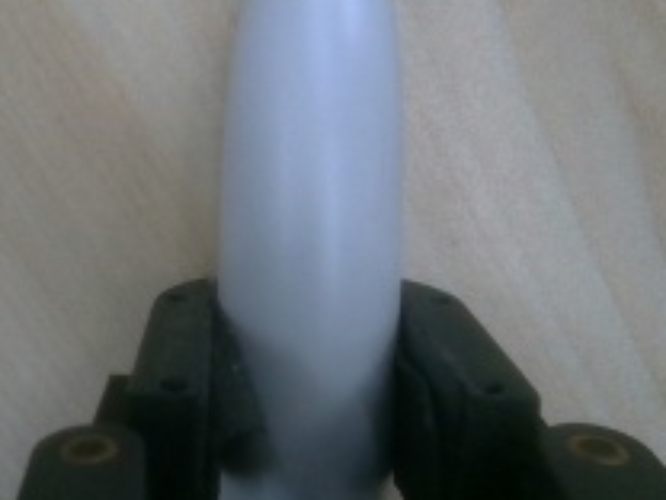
Checking: how far is point <120, 68> from my camera right now?
10.6cm

Give the depth of point <171, 107> relative to the camera.
10.8cm

I want to know how far point <360, 225> is from the camera.
8.5cm

Point <164, 11> — depth?
10.6cm

How far away does point <357, 495> sit from the point where this was shot?
8.5cm

What depth would a depth sensor at the camera report for point <369, 123>?
8.6cm

Give an estimate of the distance between point <120, 68> and point <187, 274>.
3.4cm

